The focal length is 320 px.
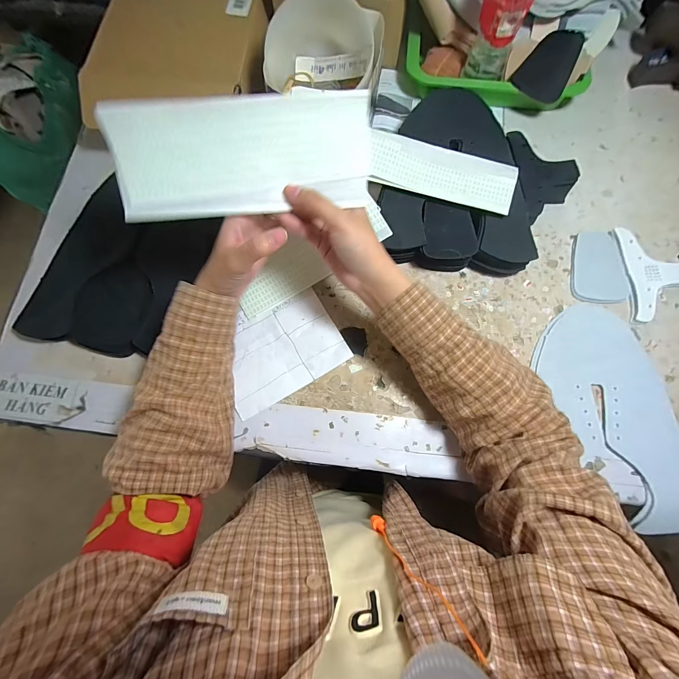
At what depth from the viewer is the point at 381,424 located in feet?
1.19

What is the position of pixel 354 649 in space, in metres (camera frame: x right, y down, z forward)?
(0.008, 0.177, 0.184)

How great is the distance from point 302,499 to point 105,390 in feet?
0.86

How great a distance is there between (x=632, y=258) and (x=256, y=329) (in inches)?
19.19

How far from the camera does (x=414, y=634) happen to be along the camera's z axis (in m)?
0.17

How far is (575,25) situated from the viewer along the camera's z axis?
1.473 ft

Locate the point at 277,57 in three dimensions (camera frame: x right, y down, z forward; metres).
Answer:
(-0.077, -0.346, 0.393)

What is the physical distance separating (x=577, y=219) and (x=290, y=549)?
52.0cm

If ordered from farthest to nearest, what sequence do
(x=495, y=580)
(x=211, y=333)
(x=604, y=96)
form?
1. (x=604, y=96)
2. (x=211, y=333)
3. (x=495, y=580)

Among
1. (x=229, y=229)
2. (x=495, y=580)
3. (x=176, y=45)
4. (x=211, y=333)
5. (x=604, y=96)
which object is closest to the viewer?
(x=495, y=580)

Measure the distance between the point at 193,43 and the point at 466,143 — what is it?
387 mm

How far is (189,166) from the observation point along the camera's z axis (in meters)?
0.26

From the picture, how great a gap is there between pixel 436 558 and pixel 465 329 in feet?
0.62

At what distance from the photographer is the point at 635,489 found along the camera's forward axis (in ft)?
1.14

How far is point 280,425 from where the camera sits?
0.37 meters

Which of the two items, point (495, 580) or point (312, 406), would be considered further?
point (312, 406)

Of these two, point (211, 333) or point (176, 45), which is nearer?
point (211, 333)

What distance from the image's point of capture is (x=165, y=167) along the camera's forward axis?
257 mm

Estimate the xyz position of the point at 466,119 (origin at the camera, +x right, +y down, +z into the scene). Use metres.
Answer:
(0.170, -0.295, 0.431)

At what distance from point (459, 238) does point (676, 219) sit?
0.32 metres

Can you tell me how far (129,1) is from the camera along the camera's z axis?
42.8 centimetres

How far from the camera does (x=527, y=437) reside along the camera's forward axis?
28.3 cm

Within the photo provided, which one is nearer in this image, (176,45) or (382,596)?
(382,596)
